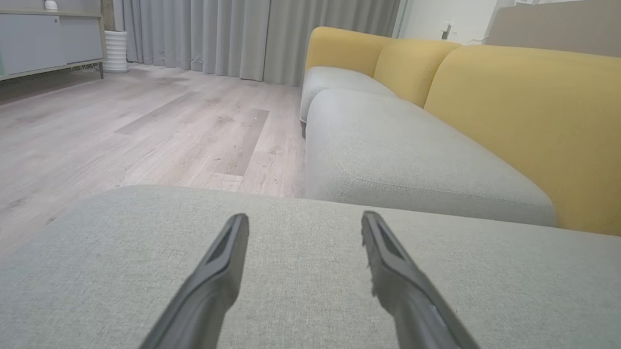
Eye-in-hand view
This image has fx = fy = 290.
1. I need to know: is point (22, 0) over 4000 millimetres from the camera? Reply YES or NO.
NO.
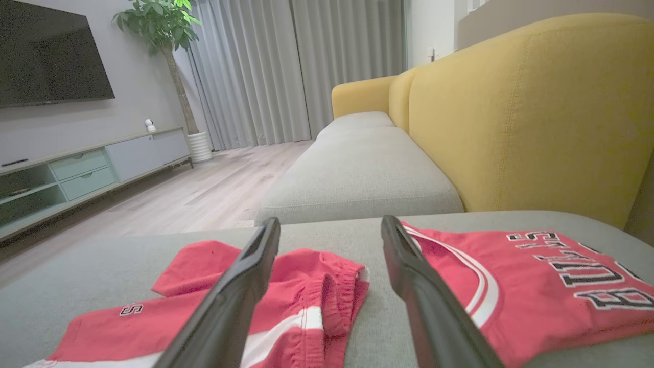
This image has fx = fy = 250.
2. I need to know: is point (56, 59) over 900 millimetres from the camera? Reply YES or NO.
YES.
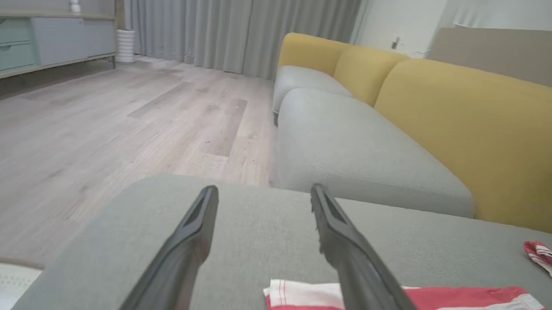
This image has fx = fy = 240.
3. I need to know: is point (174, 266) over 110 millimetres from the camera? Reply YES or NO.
NO.
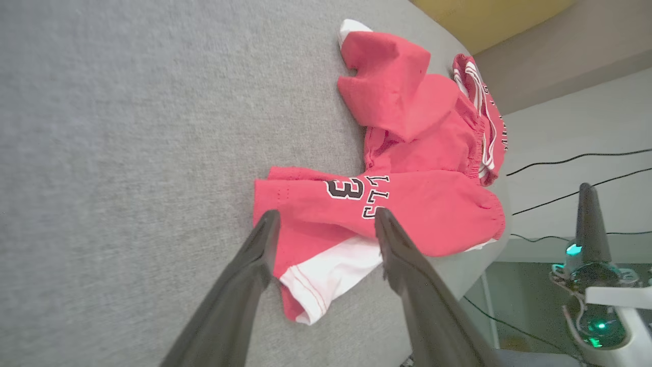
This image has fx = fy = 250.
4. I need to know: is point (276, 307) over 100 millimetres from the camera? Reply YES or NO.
YES.
